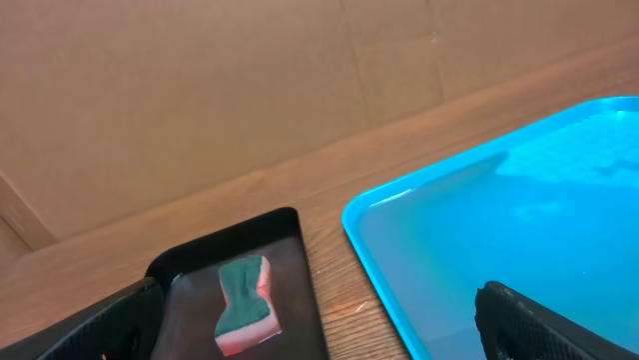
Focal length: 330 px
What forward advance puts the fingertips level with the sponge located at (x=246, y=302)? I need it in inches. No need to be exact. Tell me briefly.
6 inches more.
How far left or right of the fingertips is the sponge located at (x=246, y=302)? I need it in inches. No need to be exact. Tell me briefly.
3 inches left, roughly.
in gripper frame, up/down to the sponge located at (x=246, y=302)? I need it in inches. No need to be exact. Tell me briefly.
Jog 6 inches down.
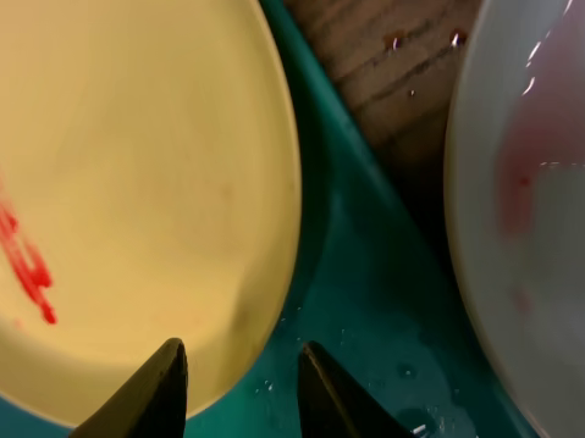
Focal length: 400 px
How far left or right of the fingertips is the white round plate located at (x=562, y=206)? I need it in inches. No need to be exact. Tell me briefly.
3 inches right, roughly.
